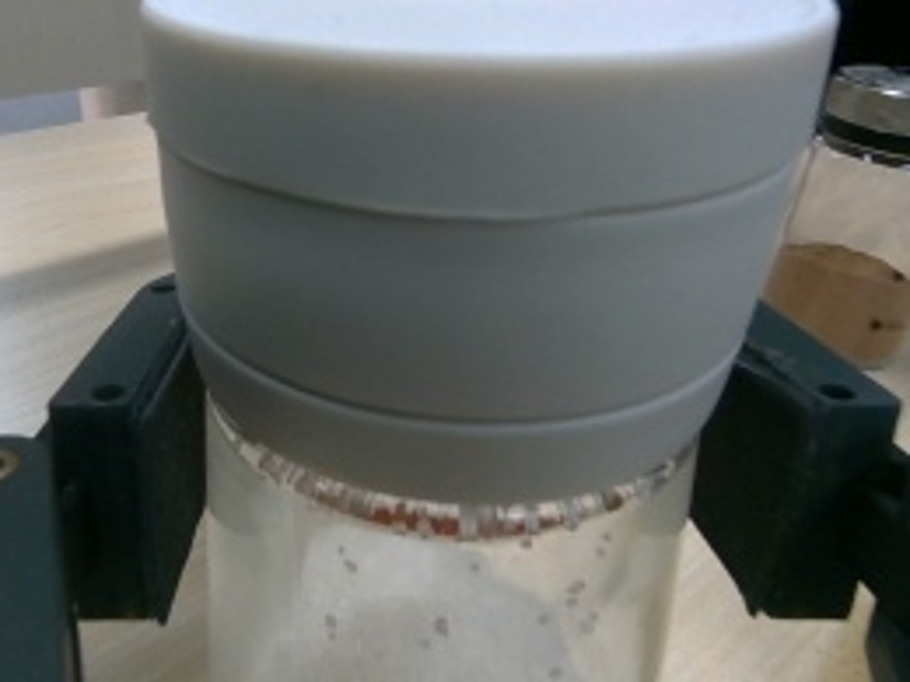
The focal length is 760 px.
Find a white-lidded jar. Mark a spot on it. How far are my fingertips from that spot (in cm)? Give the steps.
Where the fingertips would meet: at (435, 312), depth ~ 11.4 cm
White-lidded jar: at (488, 124), depth ~ 4.8 cm
Ahead = object depth - fingertip depth = 4.8 - 11.4 = -6.6 cm
Right of the fingertips ~ -0.2 cm
Down from the fingertips ~ -1.6 cm
Straight-line distance = sqrt(ahead**2 + right**2 + down**2) = sqrt((-6.6)**2 + (-0.2)**2 + (-1.6)**2) = 6.8 cm
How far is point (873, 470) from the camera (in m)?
0.072
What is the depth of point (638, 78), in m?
0.047
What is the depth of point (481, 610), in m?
0.067
